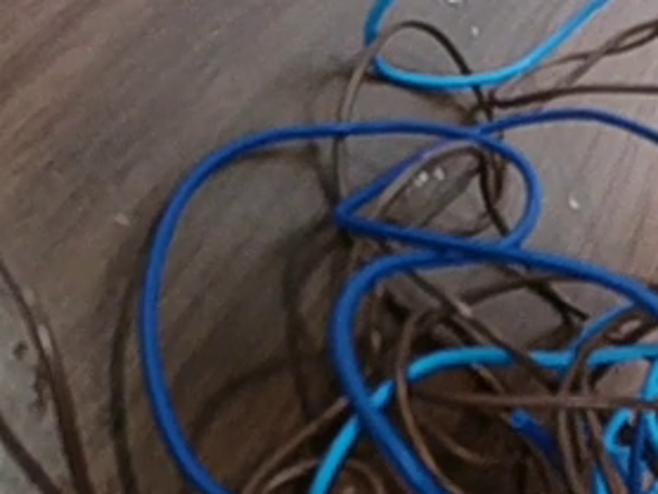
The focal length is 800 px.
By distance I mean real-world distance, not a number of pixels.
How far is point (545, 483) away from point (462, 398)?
19 millimetres

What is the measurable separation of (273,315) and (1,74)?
0.049 metres

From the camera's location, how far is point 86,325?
3.62 inches

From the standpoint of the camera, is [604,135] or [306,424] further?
[604,135]

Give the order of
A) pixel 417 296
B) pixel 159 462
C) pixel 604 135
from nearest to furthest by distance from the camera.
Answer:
pixel 159 462, pixel 417 296, pixel 604 135

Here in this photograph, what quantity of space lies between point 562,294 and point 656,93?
84 mm

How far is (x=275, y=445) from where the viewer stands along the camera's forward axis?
10.1cm

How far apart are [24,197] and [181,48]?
0.035m

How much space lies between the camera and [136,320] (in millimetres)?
96

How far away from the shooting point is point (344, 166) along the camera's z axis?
12.5 centimetres

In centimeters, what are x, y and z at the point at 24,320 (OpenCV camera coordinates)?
(-3.5, 0.8, 8.8)

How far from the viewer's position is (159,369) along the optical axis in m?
0.088

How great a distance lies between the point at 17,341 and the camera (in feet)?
0.284

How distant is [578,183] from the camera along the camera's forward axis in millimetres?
164

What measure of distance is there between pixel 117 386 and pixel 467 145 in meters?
0.078

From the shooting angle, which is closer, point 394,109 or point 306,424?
point 306,424

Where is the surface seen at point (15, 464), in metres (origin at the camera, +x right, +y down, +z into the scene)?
(-0.035, 0.023, 0.081)

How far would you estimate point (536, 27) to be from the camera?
177mm

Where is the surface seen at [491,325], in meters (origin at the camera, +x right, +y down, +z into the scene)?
(0.028, 0.013, 0.133)

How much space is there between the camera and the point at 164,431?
8.4 centimetres

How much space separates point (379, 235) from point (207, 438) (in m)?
0.039

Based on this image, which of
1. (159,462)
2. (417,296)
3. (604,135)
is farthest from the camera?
(604,135)
